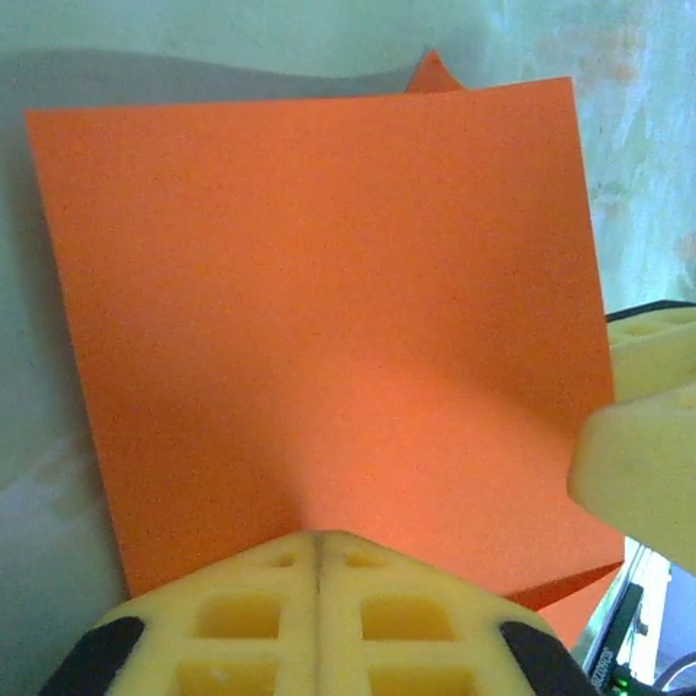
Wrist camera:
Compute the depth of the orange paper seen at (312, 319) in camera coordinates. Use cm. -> Roughly 8.1 centimetres.
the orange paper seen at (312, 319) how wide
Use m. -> Around 0.062 metres, I'd say.
